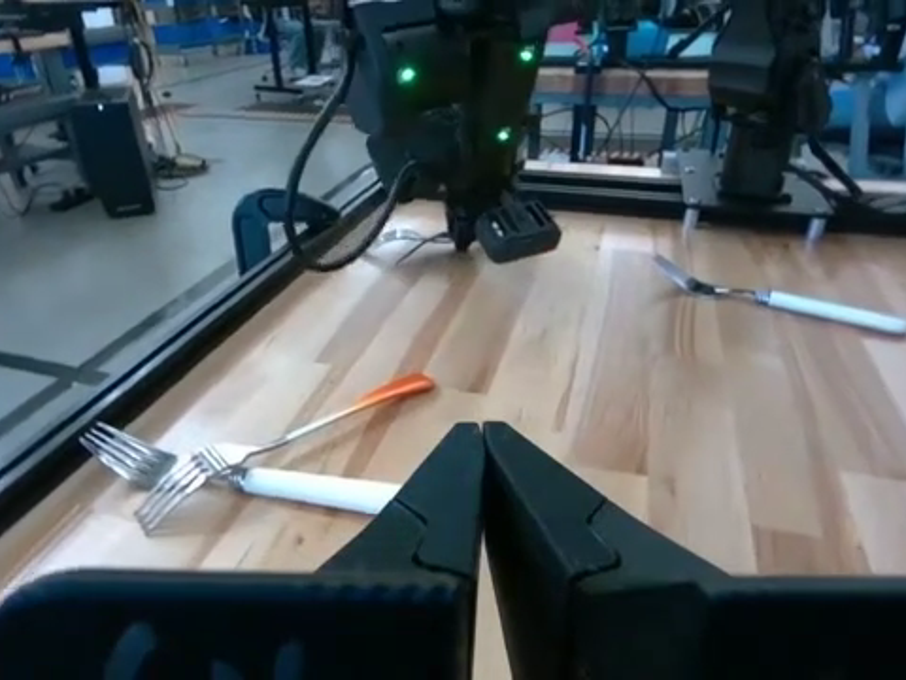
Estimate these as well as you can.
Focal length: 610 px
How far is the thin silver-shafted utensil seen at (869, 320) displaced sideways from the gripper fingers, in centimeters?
Roughly 28.6 cm to the right.
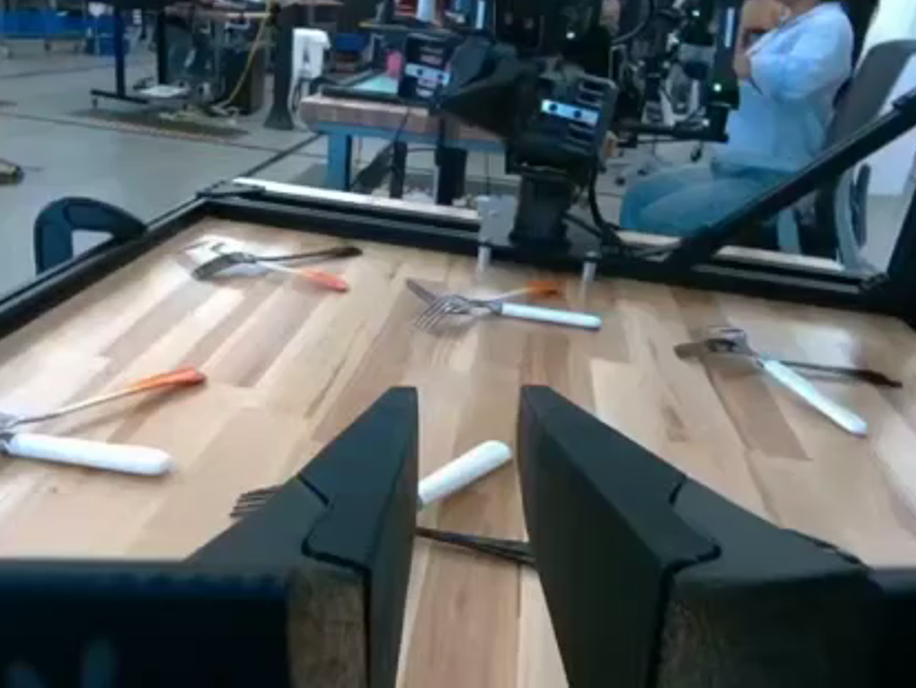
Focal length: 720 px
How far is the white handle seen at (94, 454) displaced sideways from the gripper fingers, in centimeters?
Roughly 17.8 cm to the left.
